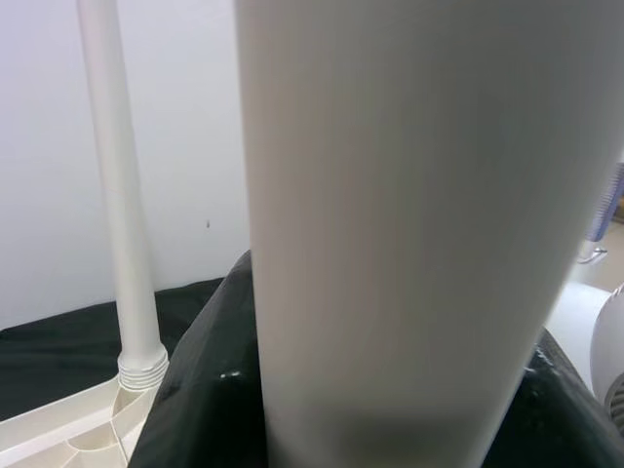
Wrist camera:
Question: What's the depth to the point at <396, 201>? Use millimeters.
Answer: About 50 mm from the camera.

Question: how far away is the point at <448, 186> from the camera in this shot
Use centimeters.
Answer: 4.8 cm or so.

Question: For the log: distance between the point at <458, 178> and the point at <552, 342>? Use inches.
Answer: ~1.7 in

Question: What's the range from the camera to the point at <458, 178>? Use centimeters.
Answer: I'd estimate 4.8 cm.

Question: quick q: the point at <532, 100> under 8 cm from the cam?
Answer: yes

